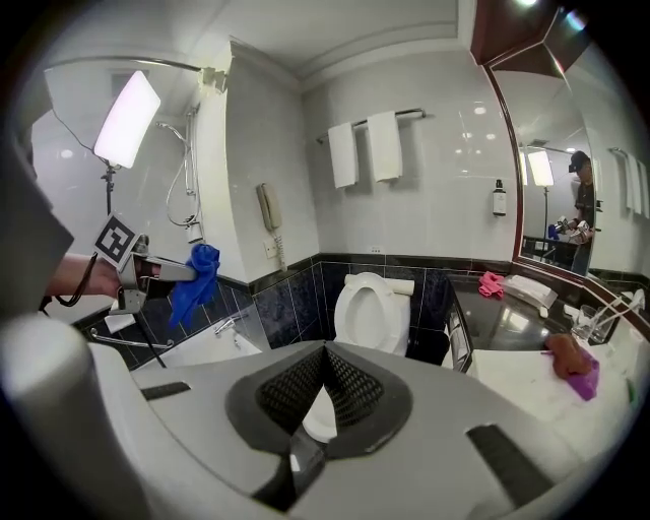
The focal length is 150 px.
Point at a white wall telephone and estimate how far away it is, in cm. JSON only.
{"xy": [269, 206], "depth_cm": 65.2}
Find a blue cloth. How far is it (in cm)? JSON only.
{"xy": [188, 295], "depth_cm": 22.2}
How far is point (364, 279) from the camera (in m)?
0.742
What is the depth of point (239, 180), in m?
0.554
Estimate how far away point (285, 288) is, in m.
0.844
